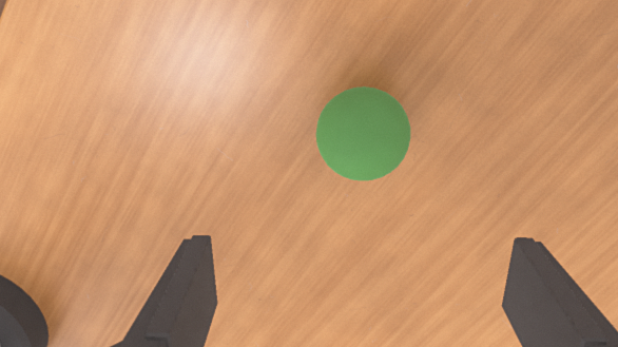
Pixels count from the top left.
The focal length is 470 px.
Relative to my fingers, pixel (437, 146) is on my right.
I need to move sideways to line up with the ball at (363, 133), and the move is 0.6 cm right.
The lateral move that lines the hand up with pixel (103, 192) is 13.0 cm left.
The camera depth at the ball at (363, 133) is 19.4 cm.
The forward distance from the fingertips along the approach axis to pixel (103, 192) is 12.1 cm.
